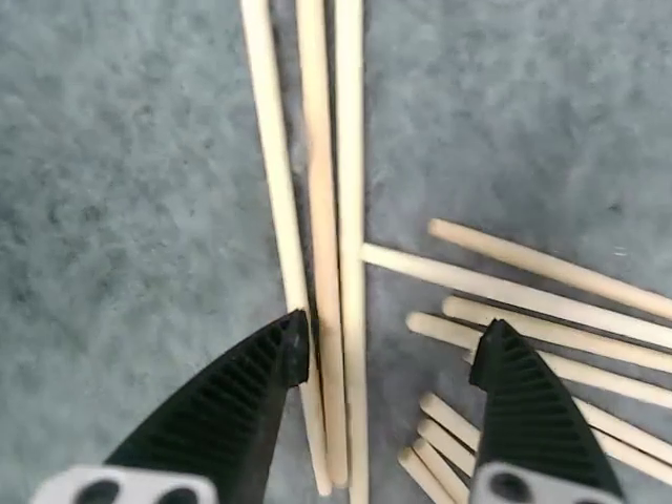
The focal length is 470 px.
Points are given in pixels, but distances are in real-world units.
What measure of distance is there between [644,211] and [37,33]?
163mm

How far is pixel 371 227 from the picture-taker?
0.127 meters

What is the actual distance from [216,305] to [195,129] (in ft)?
0.148

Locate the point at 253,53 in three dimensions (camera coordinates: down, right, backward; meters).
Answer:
(-0.046, -0.021, -0.109)

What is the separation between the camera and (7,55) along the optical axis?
0.104 m

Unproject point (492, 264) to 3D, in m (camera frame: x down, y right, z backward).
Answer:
(0.003, 0.042, -0.137)

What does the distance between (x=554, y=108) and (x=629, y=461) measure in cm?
12.4

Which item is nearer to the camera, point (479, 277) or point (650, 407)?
point (479, 277)

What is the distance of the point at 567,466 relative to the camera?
0.263ft

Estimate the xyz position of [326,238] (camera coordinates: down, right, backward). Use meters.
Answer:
(-0.004, -0.005, -0.122)

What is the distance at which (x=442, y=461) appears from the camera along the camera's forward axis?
15.1 centimetres

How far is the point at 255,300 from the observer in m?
0.128

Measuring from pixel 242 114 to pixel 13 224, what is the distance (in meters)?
0.060

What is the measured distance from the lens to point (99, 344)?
12.4 centimetres

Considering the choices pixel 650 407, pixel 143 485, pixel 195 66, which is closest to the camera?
pixel 143 485

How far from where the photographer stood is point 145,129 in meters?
0.112

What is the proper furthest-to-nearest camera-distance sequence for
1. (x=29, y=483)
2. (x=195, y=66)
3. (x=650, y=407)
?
(x=650, y=407) > (x=29, y=483) > (x=195, y=66)

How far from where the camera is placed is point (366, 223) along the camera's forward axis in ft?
0.416

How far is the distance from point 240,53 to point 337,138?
0.030 meters

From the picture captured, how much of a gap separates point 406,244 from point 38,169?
0.092m

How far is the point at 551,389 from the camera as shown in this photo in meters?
0.098

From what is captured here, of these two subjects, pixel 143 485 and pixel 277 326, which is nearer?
pixel 143 485

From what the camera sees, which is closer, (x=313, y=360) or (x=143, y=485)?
(x=143, y=485)
